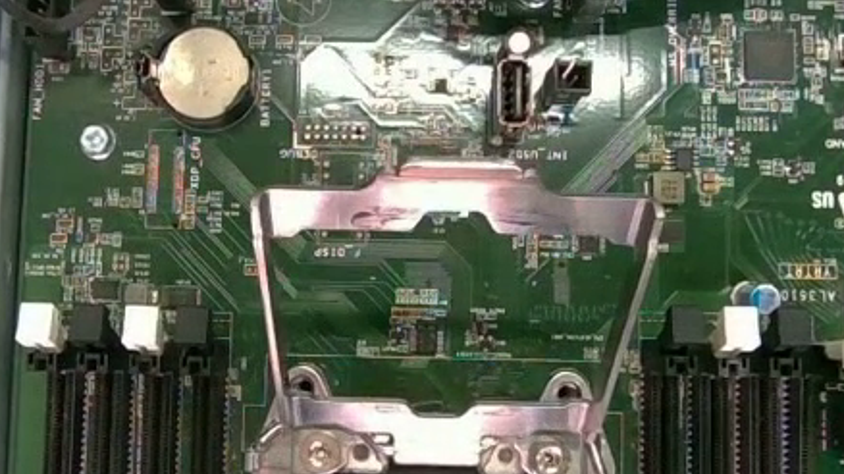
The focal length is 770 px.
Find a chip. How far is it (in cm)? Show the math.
Location: (769, 60)
Edge pixels: (742, 56), (794, 56)
Size in pixels = 794 - 742 = 52 px
Physical size ≈ 1.1 cm
Depth = focal length * physical size / size in pixels = 770 * 1.1 / 52 = 16.3 cm
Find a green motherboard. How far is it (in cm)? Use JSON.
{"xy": [812, 128], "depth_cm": 16.5}
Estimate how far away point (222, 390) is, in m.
0.160
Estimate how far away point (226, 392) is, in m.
0.161
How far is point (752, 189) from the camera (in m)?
0.164
